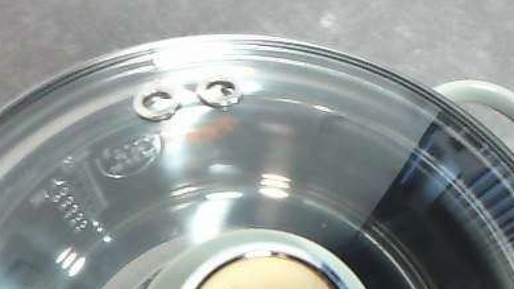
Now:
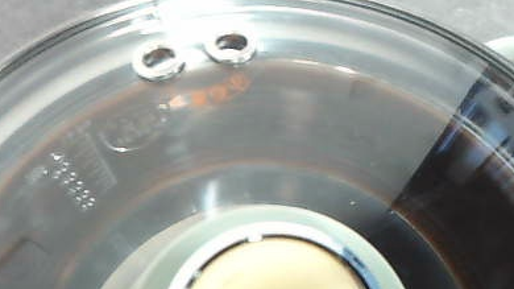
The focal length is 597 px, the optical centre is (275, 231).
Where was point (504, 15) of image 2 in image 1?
[457, 56]
